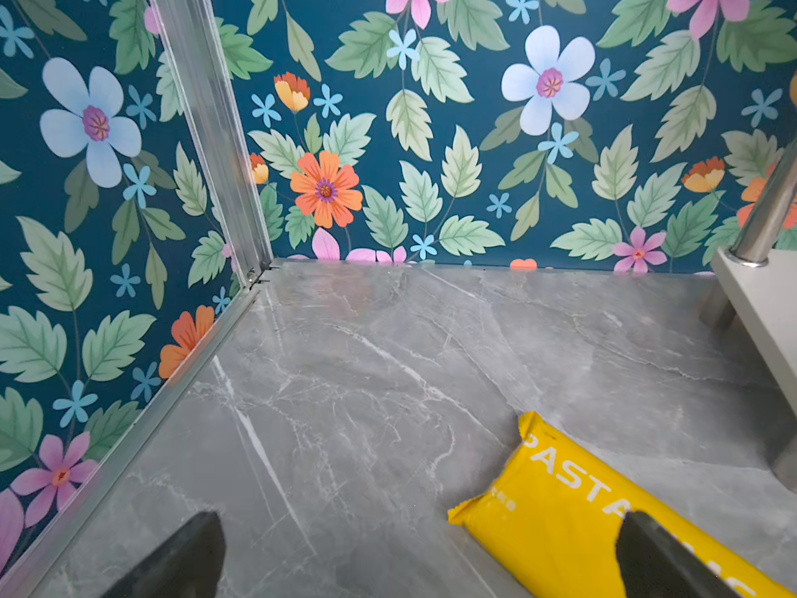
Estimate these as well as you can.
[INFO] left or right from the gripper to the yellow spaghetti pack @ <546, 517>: right
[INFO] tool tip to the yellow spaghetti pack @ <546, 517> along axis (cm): 9.0
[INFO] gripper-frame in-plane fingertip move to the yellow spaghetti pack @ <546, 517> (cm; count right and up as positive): (6.6, -11.7)
